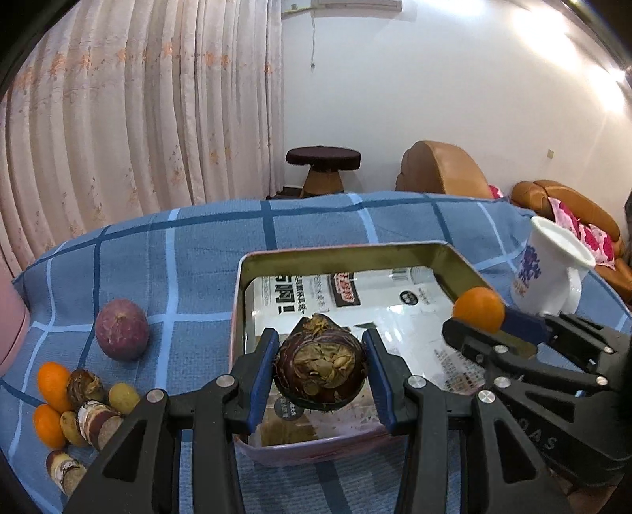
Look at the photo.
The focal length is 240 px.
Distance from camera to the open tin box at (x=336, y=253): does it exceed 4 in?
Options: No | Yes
Yes
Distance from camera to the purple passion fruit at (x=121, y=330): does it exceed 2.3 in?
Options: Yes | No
Yes
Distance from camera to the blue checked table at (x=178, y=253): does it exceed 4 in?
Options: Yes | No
Yes
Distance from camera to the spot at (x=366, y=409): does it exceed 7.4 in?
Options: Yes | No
No
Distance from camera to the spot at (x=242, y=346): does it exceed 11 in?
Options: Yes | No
No
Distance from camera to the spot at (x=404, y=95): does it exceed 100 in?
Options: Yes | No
No
